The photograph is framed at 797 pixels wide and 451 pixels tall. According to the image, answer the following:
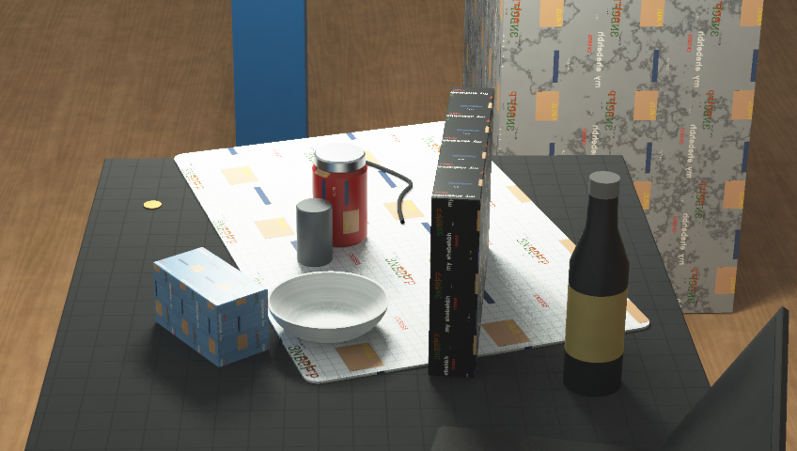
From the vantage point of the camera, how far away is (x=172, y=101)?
431.6cm

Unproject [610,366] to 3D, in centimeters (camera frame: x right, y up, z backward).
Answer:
(21.4, -14.3, -182.2)

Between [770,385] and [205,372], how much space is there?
24.41 inches

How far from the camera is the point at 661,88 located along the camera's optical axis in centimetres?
316.7

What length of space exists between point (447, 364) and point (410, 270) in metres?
0.246

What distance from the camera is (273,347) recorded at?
1.920 metres

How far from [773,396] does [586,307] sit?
1.052ft

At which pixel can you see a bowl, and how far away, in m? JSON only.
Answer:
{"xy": [328, 305], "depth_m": 1.985}

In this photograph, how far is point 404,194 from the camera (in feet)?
7.428

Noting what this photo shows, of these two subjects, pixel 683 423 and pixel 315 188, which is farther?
pixel 315 188

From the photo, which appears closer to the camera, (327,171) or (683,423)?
(683,423)

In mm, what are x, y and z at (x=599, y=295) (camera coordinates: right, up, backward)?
(198, -69, -1783)

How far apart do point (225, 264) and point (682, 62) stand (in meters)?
1.431

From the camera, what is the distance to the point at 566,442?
173.3cm

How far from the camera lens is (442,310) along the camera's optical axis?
182.9 centimetres

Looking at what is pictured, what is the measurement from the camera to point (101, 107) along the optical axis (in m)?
4.279

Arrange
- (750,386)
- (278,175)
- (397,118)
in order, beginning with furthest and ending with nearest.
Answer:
(397,118), (278,175), (750,386)

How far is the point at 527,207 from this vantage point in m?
2.240
